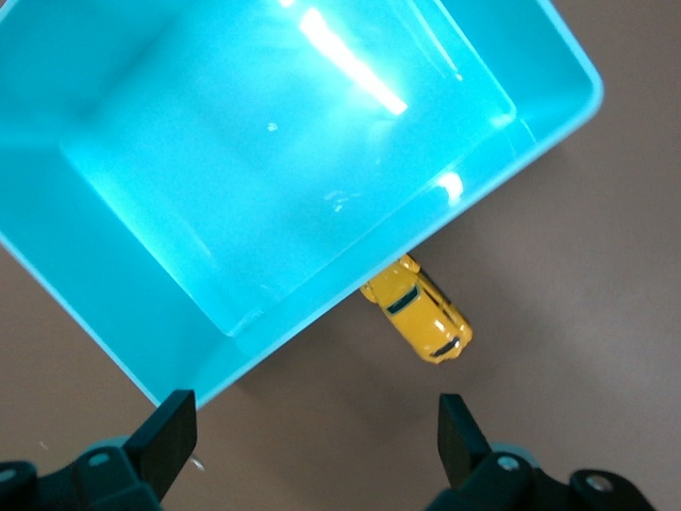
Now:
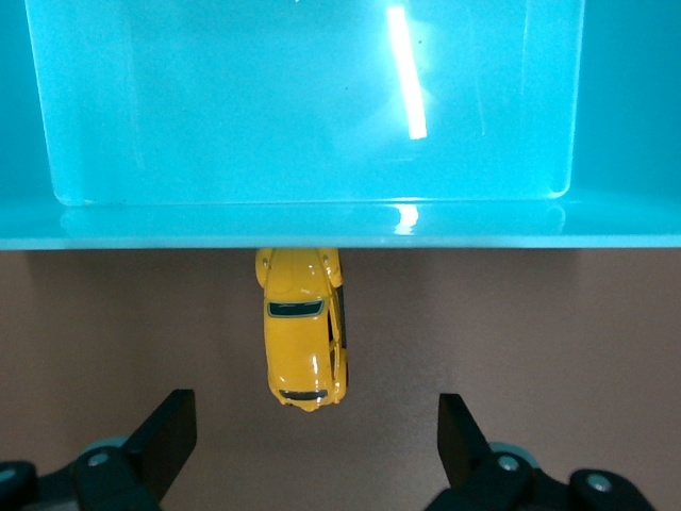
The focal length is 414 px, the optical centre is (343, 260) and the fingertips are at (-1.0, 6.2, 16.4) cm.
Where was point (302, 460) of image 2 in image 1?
[477, 391]
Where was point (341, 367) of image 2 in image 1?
[456, 316]
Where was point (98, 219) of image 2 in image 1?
[259, 332]
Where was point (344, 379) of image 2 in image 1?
[464, 322]
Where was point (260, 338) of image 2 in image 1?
[395, 332]
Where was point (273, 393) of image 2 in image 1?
[427, 360]
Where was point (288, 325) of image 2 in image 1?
[406, 313]
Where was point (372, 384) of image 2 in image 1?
[485, 313]
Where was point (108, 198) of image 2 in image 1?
[253, 315]
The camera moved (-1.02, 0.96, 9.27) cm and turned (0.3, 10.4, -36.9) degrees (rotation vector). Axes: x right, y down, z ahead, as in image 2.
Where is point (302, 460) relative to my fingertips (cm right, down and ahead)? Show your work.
In image 1: (477, 391)
Lens distortion: small
Without the rotation = (477, 391) rotated by (-0.3, -10.4, 36.9) degrees = (300, 421)
Shift in y = 421 - 460 = -39 px
Pixels from centre = 421 - 260 = 161 px
Depth = (focal length * move down - pixels from centre * move ahead) / shift = (414 * 0.96 - 161 * 9.27) / (-39) = (397.44 - 1492.47) / (-39) = -1095.03 / (-39) = 28.1 cm
Right of the camera = (x - centre x) * depth / focal length = (302 - 343) * 28.1 / 414 = -2.8 cm
Down from the camera = (y - centre y) * depth / focal length = (460 - 260) * 28.1 / 414 = 13.6 cm
From the fingertips = (right, down, depth) - fingertips = (-2.8, 13.6, 28.1) - (-1.0, 6.2, 16.4) = (-1.8, 7.4, 11.7) cm
Between the fingers? no
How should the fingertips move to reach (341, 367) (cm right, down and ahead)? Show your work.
In image 1: (456, 316)
Lens distortion: small
Without the rotation = (456, 316) rotated by (-0.3, -10.4, 36.9) degrees = (328, 349)
Shift in y = 349 - 367 = -18 px
Pixels from centre = 349 - 260 = 89 px
Depth = (focal length * move down - pixels from centre * move ahead) / shift = (414 * 0.96 - 89 * 9.27) / (-18) = (397.44 - 825.03) / (-18) = -427.59 / (-18) = 23.8 cm
Right of the camera = (x - centre x) * depth / focal length = (341 - 343) * 23.8 / 414 = -0.1 cm
Down from the camera = (y - centre y) * depth / focal length = (367 - 260) * 23.8 / 414 = 6.2 cm
From the fingertips = (right, down, depth) - fingertips = (-0.1, 6.2, 23.8) - (-1.0, 6.2, 16.4) = (0.9, 0.0, 7.4) cm
Between the fingers? no
